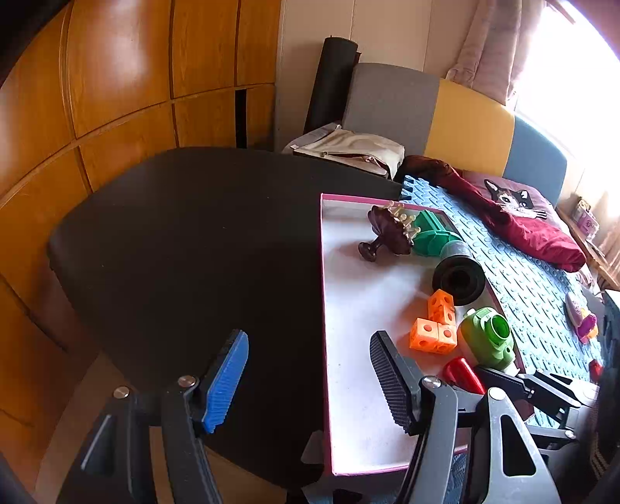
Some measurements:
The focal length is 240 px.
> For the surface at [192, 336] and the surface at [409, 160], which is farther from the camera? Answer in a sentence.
The surface at [409, 160] lies farther out.
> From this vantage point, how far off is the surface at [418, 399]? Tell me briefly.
Roughly 67mm.
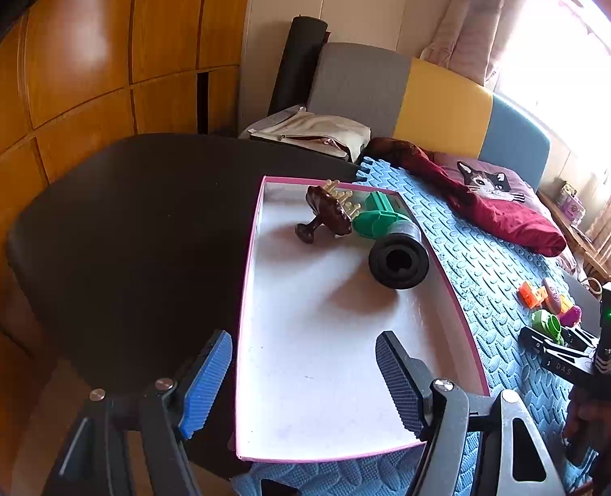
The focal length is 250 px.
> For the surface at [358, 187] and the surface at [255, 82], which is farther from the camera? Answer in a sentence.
The surface at [255, 82] lies farther out.
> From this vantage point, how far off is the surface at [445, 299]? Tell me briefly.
Roughly 215mm.
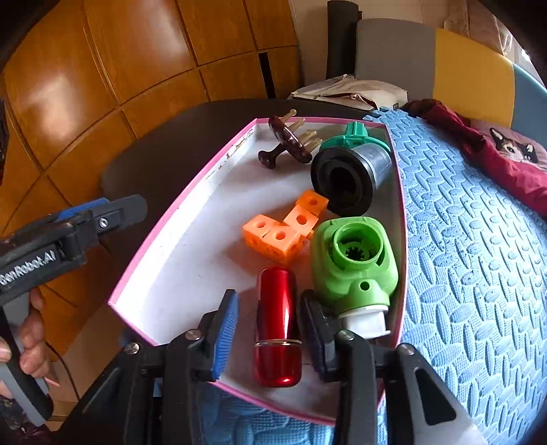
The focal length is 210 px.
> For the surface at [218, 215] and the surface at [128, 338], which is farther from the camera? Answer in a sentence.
The surface at [218, 215] lies farther out.
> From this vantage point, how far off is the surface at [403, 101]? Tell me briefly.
Roughly 481mm.
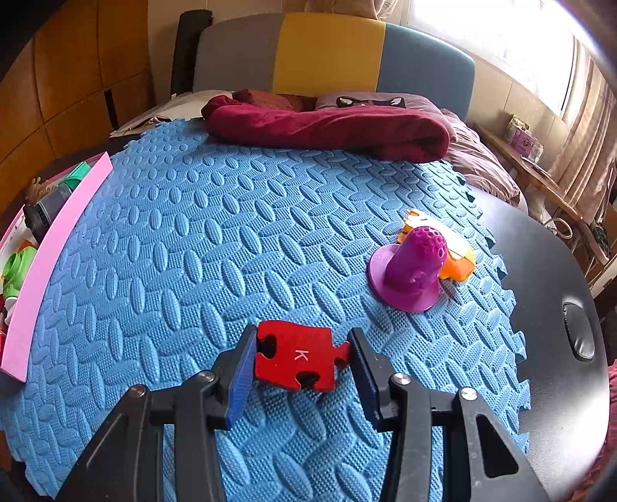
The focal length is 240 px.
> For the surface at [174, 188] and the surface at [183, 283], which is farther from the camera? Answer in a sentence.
The surface at [174, 188] lies farther out.
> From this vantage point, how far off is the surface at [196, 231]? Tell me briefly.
Roughly 171mm.
